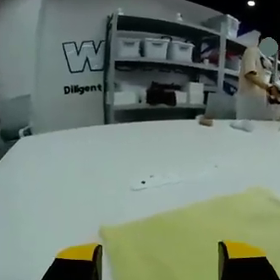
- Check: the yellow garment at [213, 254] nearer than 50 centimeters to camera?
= Yes.
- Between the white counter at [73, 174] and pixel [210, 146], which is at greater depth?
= pixel [210, 146]
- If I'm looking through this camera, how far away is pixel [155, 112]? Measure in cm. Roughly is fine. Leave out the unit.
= 262
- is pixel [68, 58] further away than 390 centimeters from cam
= No.
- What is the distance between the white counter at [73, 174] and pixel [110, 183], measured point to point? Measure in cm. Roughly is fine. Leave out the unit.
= 12
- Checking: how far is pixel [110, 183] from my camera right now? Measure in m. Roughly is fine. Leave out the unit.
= 0.39
